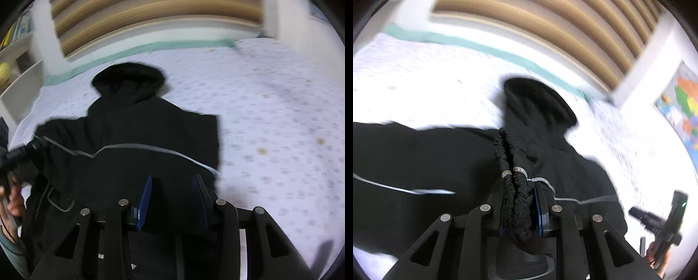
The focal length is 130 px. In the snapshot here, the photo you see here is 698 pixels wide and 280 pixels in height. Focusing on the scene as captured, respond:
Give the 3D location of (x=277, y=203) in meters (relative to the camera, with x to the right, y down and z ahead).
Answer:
(0.182, 0.105, 0.159)

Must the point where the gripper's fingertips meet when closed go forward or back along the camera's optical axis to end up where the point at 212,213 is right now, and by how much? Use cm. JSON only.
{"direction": "back", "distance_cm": 6.2}

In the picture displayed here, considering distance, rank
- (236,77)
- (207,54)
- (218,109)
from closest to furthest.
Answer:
(218,109), (236,77), (207,54)

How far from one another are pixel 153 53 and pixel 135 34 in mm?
213

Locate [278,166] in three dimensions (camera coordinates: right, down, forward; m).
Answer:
(0.215, 0.047, 0.201)

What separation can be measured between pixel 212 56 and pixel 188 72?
0.202 meters

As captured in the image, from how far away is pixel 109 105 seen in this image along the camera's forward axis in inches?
14.28

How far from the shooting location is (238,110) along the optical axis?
31.7 cm

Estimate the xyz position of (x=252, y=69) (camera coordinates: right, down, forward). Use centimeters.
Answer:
(35.1, -32.1, 43.6)

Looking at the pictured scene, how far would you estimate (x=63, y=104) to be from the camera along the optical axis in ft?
1.691

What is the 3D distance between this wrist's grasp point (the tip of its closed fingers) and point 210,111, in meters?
0.252

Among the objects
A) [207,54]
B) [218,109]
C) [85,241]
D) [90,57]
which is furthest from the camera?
[90,57]

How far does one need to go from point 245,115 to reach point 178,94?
0.208 m

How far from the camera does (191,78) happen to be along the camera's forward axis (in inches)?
17.31

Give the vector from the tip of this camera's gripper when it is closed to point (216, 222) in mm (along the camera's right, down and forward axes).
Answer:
(23, 7, -69)

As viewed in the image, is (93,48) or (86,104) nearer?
(86,104)

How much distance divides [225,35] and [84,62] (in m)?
1.020

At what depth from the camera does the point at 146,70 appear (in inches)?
14.93

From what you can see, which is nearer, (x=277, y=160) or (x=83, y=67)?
(x=277, y=160)

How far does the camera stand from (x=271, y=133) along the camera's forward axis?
0.254 meters

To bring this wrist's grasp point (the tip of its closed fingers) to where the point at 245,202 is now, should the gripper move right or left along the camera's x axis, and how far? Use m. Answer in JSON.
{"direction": "right", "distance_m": 0.121}

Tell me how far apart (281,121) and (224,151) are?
0.665 ft

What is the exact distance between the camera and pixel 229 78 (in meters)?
0.416

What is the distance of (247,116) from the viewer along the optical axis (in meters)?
0.300

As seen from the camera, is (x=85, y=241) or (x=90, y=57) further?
(x=90, y=57)

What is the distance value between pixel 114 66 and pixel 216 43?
0.596m

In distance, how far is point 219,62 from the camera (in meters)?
0.498
